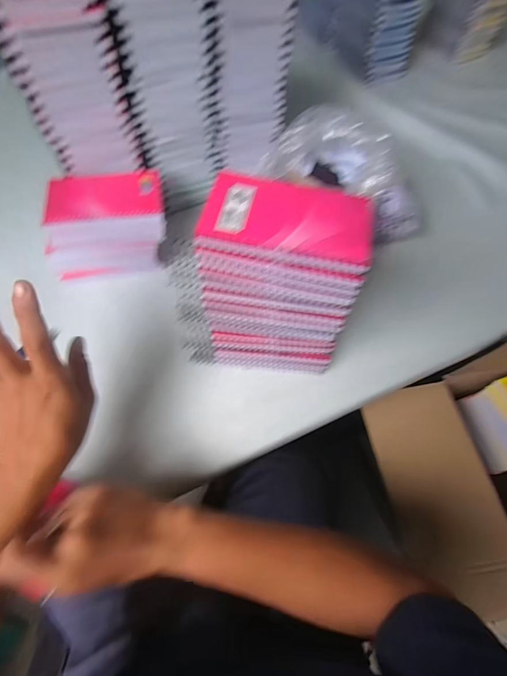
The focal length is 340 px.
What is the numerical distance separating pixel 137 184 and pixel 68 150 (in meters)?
0.081

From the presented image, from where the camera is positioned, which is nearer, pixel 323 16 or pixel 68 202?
pixel 68 202

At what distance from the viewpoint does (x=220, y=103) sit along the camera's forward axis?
0.422 m

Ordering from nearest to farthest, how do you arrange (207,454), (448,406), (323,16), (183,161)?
(207,454) → (183,161) → (448,406) → (323,16)

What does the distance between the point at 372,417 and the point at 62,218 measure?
537mm

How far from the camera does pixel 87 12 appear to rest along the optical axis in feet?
0.997

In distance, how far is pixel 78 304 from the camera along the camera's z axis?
17.76 inches

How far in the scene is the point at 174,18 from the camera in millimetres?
333

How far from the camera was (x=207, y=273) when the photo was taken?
0.287m

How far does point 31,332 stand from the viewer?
9.68 inches

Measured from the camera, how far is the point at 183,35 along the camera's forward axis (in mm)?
346

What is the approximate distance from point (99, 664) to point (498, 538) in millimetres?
500

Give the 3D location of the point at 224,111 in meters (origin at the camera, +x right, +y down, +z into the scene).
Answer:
(-0.036, -0.287, 0.432)

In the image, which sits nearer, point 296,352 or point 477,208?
point 296,352

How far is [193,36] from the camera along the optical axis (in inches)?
13.72

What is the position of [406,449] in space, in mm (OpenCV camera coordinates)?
(246, 180, 548)

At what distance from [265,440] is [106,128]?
39.6 cm

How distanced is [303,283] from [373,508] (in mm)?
367

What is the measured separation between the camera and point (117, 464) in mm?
351

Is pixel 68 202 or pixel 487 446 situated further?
pixel 487 446

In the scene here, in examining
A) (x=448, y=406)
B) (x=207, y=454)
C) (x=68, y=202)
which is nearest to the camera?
(x=207, y=454)

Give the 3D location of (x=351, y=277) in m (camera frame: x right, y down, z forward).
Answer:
(0.073, -0.046, 0.256)

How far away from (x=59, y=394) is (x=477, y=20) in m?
1.024
